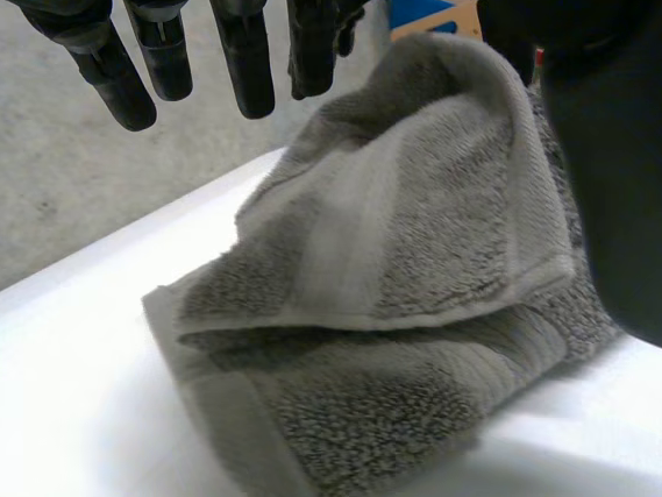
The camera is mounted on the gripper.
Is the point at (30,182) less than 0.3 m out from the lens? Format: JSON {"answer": false}
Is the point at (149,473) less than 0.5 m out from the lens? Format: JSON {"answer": true}
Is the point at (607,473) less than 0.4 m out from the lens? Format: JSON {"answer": true}
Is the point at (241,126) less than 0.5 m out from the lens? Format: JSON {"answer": false}
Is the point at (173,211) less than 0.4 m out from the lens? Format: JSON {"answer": false}
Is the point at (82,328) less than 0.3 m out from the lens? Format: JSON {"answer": false}
